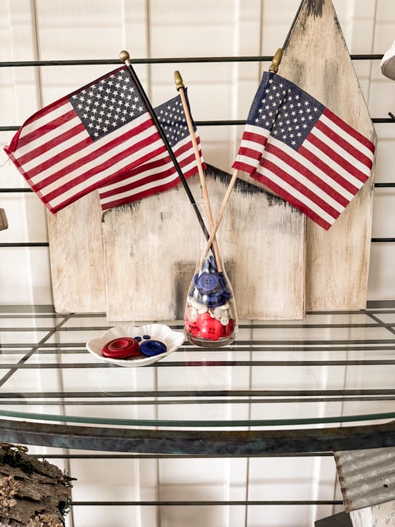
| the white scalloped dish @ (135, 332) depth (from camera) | 27.4 inches |
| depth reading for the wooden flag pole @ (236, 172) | 27.2 inches |
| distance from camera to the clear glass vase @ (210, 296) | 25.8 inches |
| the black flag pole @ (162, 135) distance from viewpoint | 27.6 inches |
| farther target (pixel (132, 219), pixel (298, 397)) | pixel (132, 219) |
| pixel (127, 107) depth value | 27.3 inches |
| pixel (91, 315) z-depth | 29.9 inches |
